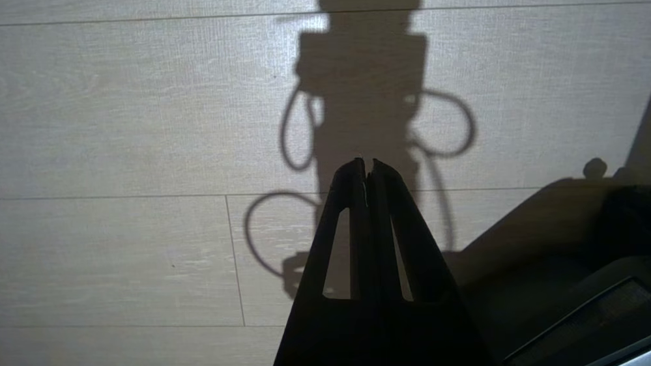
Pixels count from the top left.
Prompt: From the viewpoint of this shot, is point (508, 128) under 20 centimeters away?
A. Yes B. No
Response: B

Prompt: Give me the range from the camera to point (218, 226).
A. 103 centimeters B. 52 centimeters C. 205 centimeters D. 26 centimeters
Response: B

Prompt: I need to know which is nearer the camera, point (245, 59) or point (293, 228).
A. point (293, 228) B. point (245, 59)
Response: B

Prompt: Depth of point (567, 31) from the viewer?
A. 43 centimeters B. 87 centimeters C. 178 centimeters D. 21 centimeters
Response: A

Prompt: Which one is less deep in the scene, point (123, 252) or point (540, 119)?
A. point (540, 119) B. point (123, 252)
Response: A

